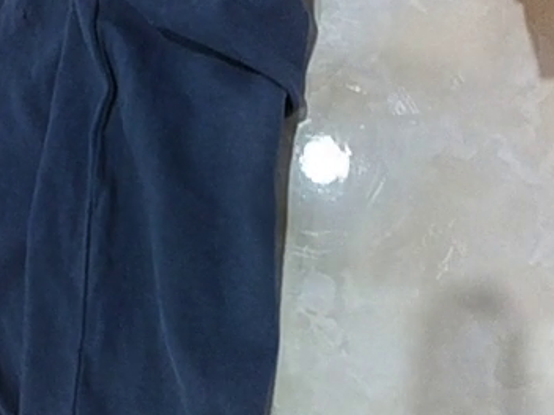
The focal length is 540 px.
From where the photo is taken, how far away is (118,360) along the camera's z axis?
7.83 inches

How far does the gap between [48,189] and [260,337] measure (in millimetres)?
104

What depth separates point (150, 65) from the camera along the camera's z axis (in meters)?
0.20

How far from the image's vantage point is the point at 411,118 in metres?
0.20

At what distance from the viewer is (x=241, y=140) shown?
0.19m

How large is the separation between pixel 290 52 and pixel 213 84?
0.102ft

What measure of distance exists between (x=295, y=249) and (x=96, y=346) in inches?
3.45

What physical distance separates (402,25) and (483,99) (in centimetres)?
4.2

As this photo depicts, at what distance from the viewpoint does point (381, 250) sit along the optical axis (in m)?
0.20

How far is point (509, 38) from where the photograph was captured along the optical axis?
189mm

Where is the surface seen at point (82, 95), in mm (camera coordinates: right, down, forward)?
(-79, -47, 208)

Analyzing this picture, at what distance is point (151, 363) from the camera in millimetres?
196

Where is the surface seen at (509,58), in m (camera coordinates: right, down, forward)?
(0.090, -0.056, 0.189)

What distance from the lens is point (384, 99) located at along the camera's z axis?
0.650 ft

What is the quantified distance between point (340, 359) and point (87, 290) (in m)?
0.10

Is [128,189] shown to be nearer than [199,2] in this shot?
No

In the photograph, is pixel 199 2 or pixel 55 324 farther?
pixel 55 324

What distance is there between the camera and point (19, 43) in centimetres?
22.7

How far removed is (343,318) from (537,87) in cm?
11.4

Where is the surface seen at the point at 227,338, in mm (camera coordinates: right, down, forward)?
(-18, 48, 191)
